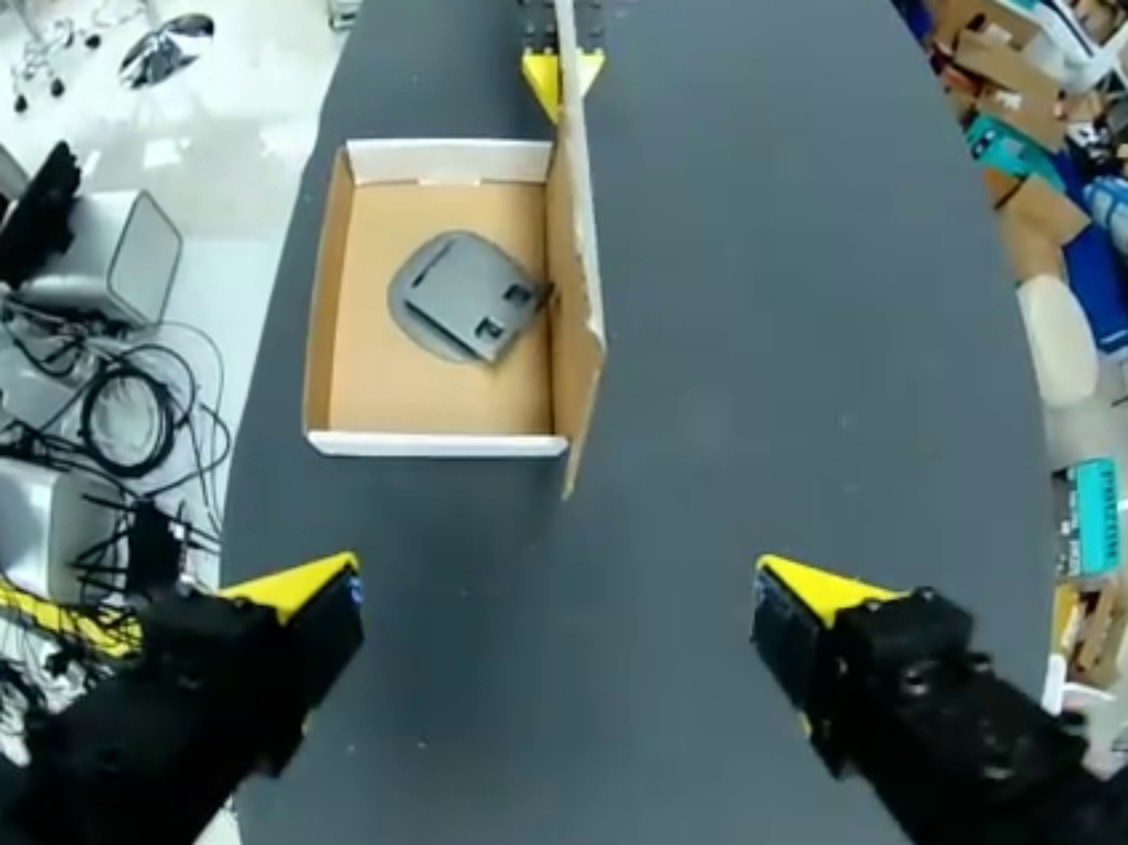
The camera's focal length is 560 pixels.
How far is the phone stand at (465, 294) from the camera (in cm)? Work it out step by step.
Real size ≈ 7.8 cm
Endpoints: (424, 348), (501, 249)
Size in pixels = √((501 − 424)² + (348 − 249)²) = 125 px
Distance from the camera = focal length × real size / size in pixels = 560 × 7.8 / 125 = 34.9 cm
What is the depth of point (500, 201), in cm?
38.2
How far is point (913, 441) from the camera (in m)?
0.369
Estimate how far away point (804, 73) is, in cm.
49.6
